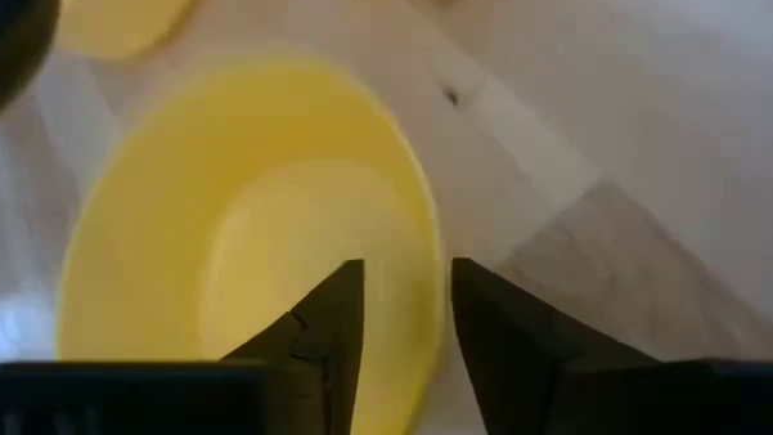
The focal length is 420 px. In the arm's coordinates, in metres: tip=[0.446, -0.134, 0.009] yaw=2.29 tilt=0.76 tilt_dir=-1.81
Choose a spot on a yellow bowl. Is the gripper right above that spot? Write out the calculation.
Yellow bowl: at (263, 185)
Spot straight below the gripper: (427, 282)
Error right in the picture ≈ -0.059 m
Error up in the picture ≈ 0.036 m
Picture right, in the arm's axes = (cos(yaw), sin(yaw)) = (cos(2.29), sin(2.29)) = (-0.659, 0.752)
Picture up, in the arm's axes = (-sin(yaw), cos(yaw)) = (-0.752, -0.659)
Move = error right · picture right + error up · picture up = -0.059 · (-0.659, 0.752) + 0.036 · (-0.752, -0.659) = (0.012, -0.068) m
New position = tip + move = (0.446, -0.134) + (0.012, -0.068) = (0.458, -0.202) m
Distance to move = √(0.012² + (-0.068)²) = 0.069 m
Lined up (within 0.02 m)? 0.069 ≥ 0.02, so no
